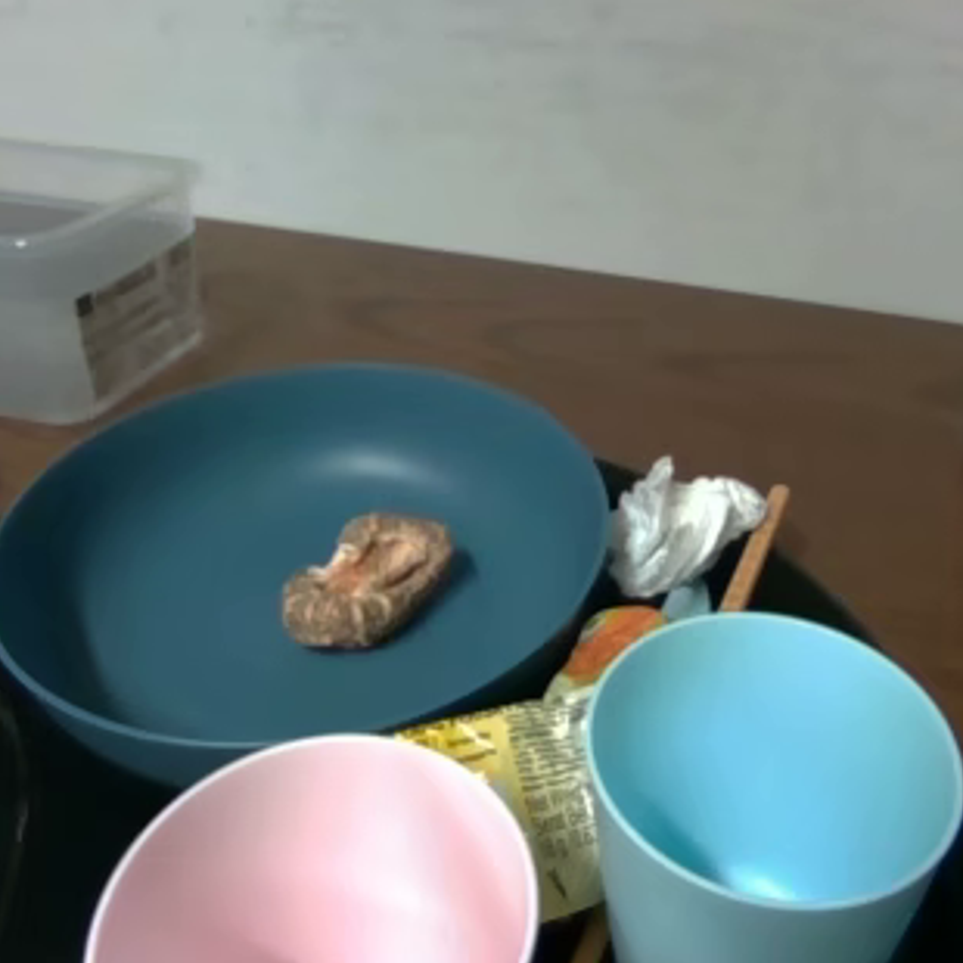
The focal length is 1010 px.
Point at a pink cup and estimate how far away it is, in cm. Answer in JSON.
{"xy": [340, 855], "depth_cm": 21.2}
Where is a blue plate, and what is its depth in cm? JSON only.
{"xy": [153, 542], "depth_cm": 37.9}
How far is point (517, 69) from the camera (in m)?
0.609
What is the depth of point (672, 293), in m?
0.626
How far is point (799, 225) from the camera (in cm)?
59.2
